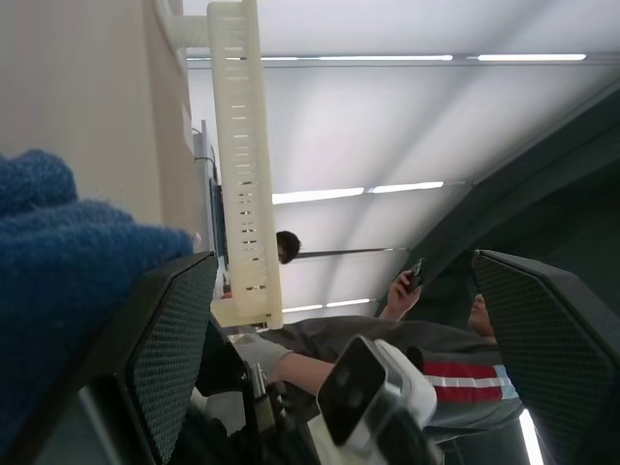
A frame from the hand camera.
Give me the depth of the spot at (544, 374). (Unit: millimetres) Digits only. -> 74
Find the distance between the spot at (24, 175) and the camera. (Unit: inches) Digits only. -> 3.3
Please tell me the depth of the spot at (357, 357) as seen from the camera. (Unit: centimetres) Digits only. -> 17.7
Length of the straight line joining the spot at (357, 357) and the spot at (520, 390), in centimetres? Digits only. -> 9.7
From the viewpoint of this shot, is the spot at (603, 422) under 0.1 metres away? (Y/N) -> Y
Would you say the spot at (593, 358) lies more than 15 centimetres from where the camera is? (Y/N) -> N
